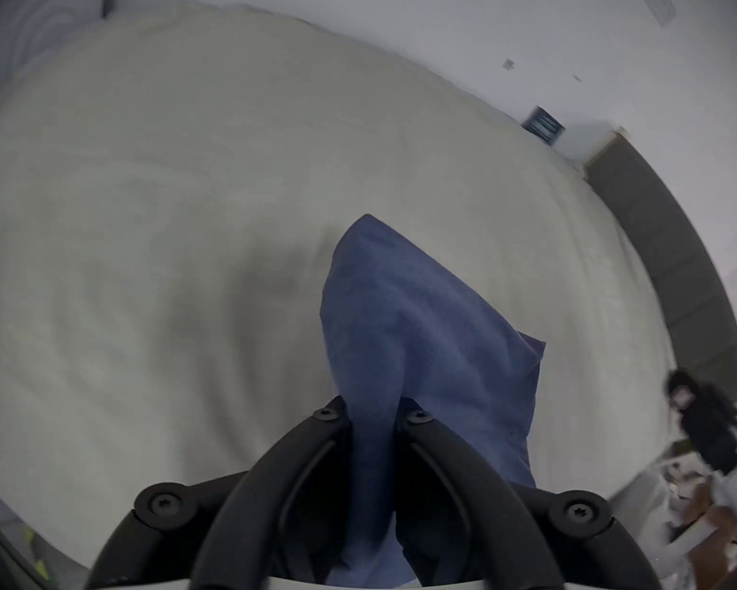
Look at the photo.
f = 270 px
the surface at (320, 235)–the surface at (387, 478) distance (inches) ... 7.0
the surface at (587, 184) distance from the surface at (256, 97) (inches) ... 49.3
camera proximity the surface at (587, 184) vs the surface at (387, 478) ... surface at (387, 478)
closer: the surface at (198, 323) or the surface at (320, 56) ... surface at (198, 323)
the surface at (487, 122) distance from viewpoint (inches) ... 22.3
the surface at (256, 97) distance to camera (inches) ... 10.0
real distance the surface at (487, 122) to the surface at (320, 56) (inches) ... 17.6
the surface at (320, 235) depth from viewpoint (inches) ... 8.4
